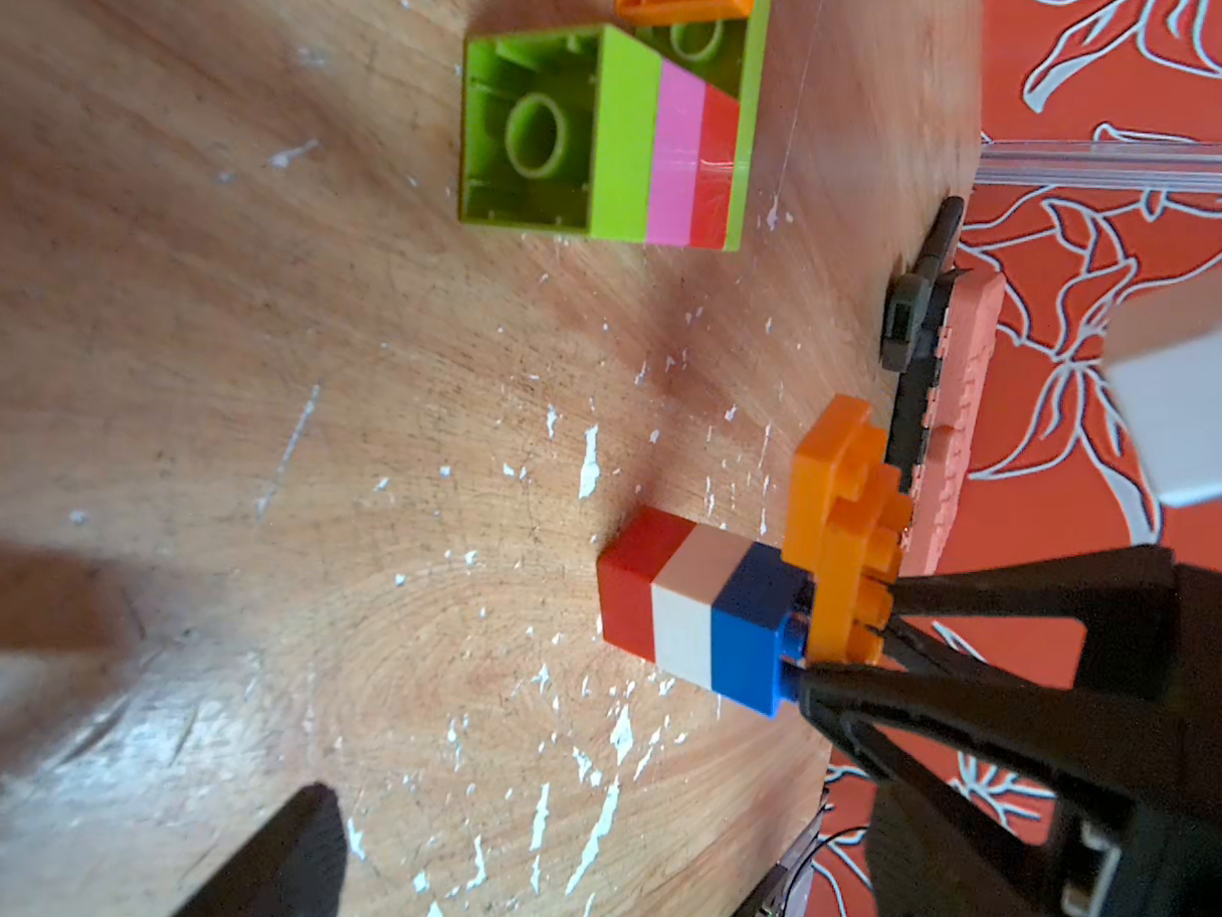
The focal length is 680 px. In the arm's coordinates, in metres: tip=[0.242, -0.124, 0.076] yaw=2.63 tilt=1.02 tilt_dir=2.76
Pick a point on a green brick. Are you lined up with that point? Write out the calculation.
Green brick: pixel (561, 90)
Going straight down, the gripper lands at: (321, 658)
Error right in the image ≈ 0.048 m
Error up in the image ≈ 0.092 m
Image right, in the arm's axes = (cos(yaw), sin(yaw)) = (cos(2.63), sin(2.63)) = (-0.872, 0.490)
Image up, in the arm's axes = (-sin(yaw), cos(yaw)) = (-0.490, -0.872)
Move = error right * image right + error up * image up = 0.048 * (-0.872, 0.490) + 0.092 * (-0.490, -0.872) = (-0.087, -0.057) m
New position = tip + move = (0.242, -0.124) + (-0.087, -0.057) = (0.155, -0.181) m
Length of the move = sqrt((-0.087)^2 + (-0.057)^2) = 0.104 m
Lined up (within 0.02 m)? 0.104 >= 0.02, so no
